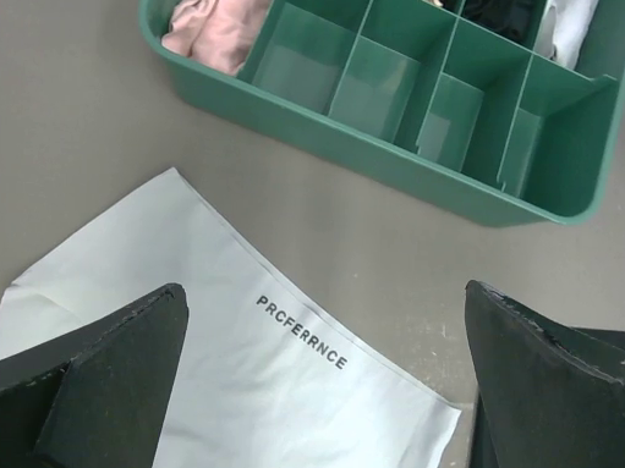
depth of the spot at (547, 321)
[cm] 10.7 cm
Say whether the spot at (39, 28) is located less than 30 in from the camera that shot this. yes
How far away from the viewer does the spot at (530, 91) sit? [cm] 36.8 cm
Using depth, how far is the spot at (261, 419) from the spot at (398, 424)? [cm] 9.9 cm
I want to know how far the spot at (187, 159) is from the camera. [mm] 345 mm
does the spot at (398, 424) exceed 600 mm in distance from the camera no
